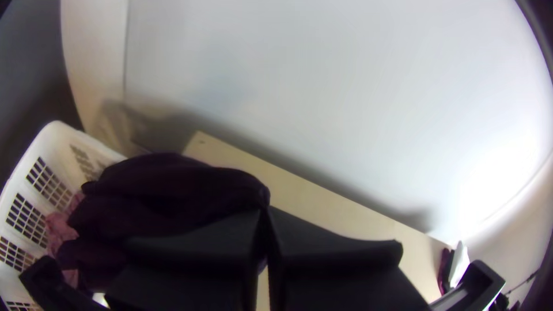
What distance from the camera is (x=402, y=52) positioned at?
0.292 m

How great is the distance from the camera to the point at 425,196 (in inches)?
22.23

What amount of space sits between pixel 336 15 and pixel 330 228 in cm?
45.5

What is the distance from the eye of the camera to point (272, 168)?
1.529ft

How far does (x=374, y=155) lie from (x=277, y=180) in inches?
11.77

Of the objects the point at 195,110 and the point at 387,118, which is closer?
the point at 387,118

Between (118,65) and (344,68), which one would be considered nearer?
(344,68)

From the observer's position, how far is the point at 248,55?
1.317ft

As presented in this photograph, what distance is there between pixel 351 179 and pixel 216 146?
17.09 inches

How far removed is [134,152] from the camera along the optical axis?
0.811 metres

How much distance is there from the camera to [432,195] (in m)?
0.552

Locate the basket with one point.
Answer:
[75,151]

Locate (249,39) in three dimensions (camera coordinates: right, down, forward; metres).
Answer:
(-0.029, -0.258, 0.373)

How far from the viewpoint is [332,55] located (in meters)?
0.354

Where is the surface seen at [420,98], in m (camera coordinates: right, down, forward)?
(0.376, -0.145, 0.348)

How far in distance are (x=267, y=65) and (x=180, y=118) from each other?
0.339 metres

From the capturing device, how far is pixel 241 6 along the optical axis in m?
0.318

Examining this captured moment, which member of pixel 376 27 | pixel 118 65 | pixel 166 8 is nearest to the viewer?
pixel 376 27
